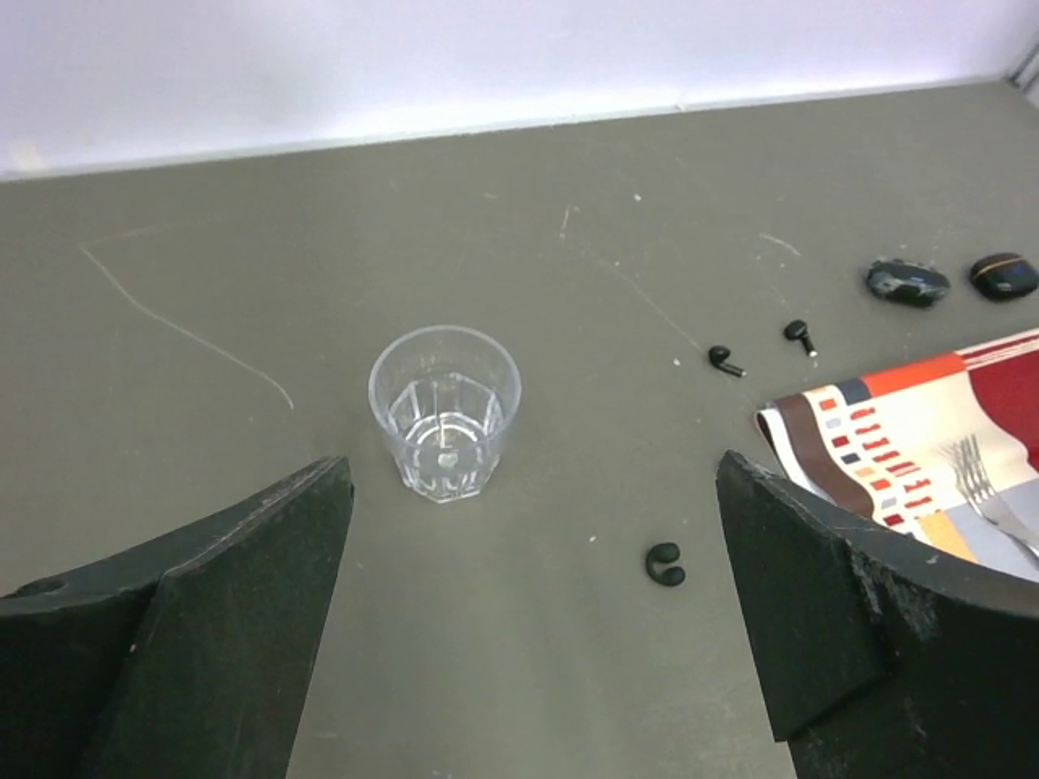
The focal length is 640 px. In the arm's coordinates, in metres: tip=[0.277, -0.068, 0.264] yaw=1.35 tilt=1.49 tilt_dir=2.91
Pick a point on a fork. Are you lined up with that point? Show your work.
Fork: at (976, 487)
Spot straight below the gripper: (496, 682)
Offset right in the picture: about 0.335 m
Offset up in the picture: about 0.132 m
Picture right, in the arm's axes = (cos(yaw), sin(yaw)) = (cos(1.35), sin(1.35)) = (0.219, 0.976)
Picture up, in the arm's axes = (-sin(yaw), cos(yaw)) = (-0.976, 0.219)
Move = offset right * picture right + offset up * picture up = 0.335 * (0.219, 0.976) + 0.132 * (-0.976, 0.219) = (-0.055, 0.356) m
Target = tip + move = (0.277, -0.068) + (-0.055, 0.356) = (0.222, 0.288) m
Length of the move = sqrt((-0.055)^2 + 0.356^2) = 0.360 m
Lined up (within 0.02 m)? 0.360 >= 0.02, so no
